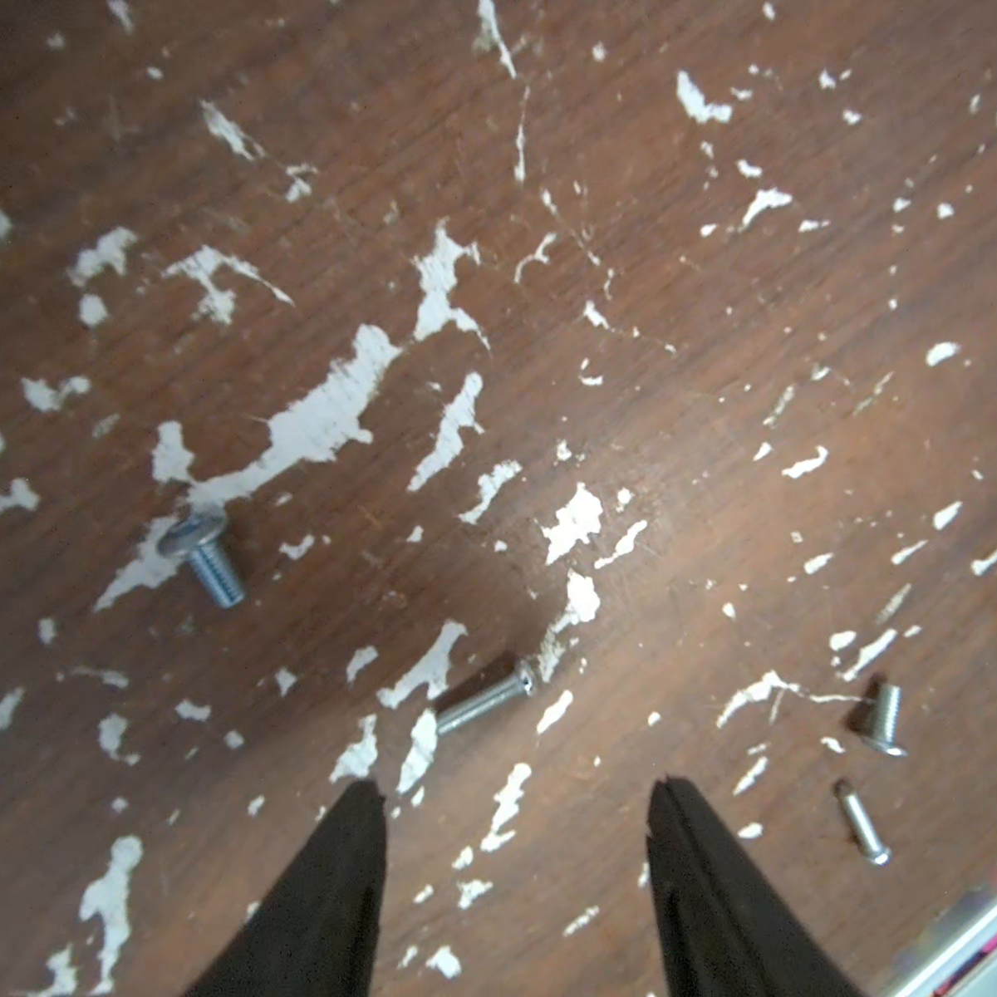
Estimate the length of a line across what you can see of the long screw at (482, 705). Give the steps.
True size ≈ 2.3 cm
Edge pixels: (439, 734), (532, 672)
Size in the image = √((532 - 439)² + (734 - 672)²) = 112 px
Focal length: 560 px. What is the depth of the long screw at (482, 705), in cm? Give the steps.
Depth = focal length × true size / size in the image = 560 × 2.3 / 112 = 11.5 cm
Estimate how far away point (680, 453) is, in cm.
11.9
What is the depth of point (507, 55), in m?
0.096
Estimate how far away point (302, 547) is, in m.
0.105
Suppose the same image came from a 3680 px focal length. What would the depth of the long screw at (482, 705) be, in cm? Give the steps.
Depth = focal length × true size / size in the image = 3680 × 2.3 / 112 = 75.6 cm
